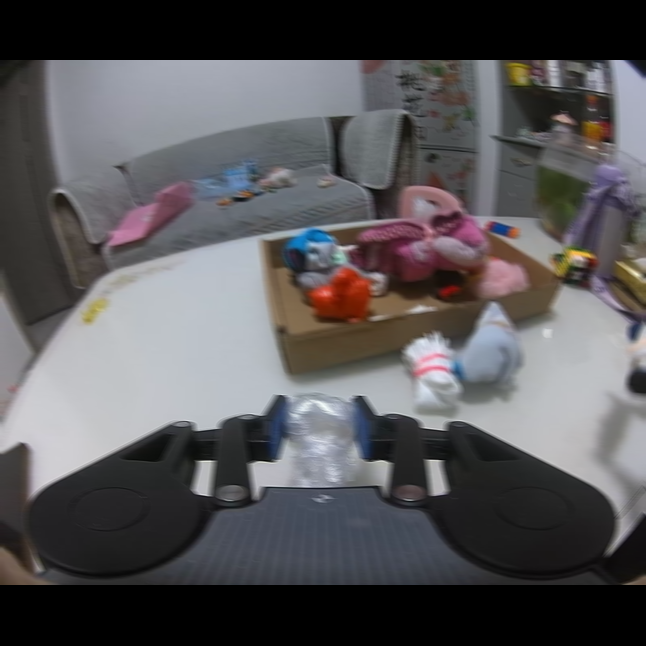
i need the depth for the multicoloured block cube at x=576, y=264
31.6 centimetres.

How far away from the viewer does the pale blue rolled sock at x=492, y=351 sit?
19.9 centimetres.

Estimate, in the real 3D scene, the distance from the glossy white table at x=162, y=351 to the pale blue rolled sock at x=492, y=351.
31.9 centimetres.

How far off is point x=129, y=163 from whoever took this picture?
124.5 centimetres.

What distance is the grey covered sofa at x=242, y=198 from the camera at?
117.2 centimetres.

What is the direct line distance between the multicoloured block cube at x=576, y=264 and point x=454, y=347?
27.7 centimetres.

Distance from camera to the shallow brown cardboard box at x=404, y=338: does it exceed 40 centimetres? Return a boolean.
False

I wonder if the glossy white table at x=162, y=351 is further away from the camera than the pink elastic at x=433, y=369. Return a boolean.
True

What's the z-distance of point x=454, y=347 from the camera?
26.5 centimetres.

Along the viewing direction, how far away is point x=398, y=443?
8.5 centimetres.

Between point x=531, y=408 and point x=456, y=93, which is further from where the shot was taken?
Point x=456, y=93.

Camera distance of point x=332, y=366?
26.3 centimetres.

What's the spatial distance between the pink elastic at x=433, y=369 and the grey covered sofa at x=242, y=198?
121.2 centimetres.

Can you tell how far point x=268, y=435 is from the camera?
10.6 centimetres.

